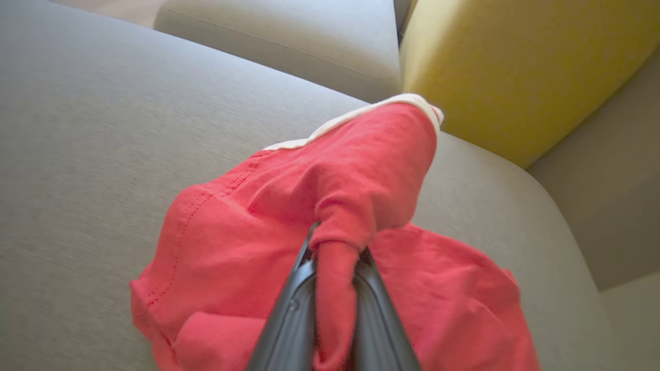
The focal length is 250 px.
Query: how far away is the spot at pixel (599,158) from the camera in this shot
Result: 407 millimeters
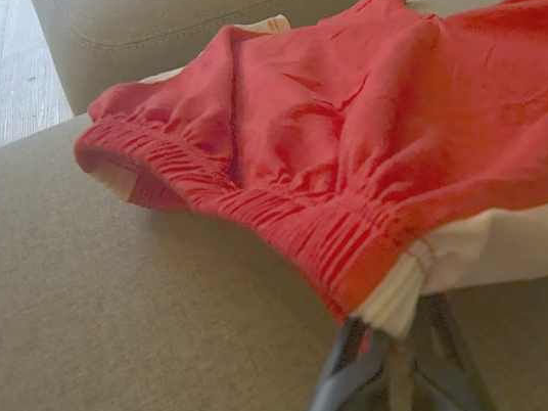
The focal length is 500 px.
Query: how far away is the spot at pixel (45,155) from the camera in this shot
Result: 315 millimeters
